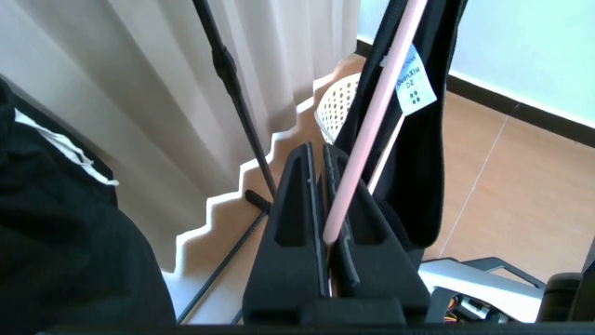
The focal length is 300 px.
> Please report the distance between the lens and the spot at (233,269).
About 108.8 centimeters
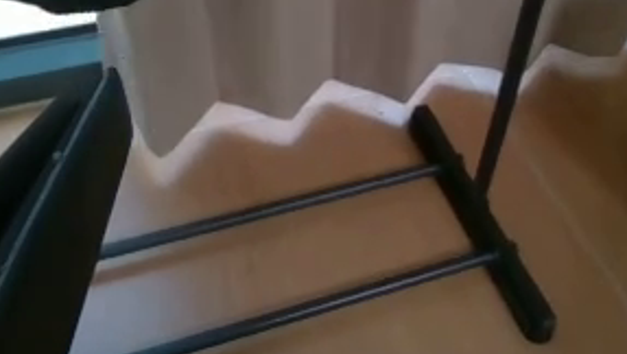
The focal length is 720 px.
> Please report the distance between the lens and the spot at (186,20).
About 89.2 centimeters
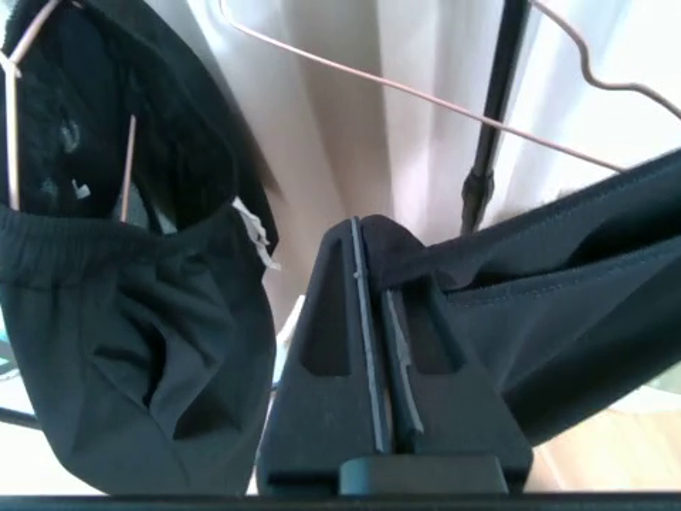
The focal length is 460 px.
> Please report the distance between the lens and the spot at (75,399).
About 27.8 centimeters
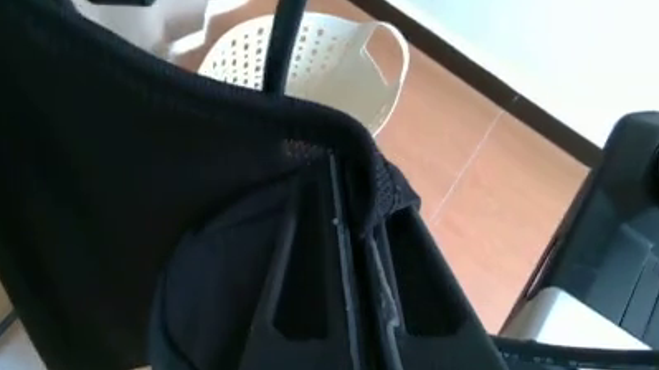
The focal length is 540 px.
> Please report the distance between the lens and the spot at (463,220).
About 137.9 centimeters
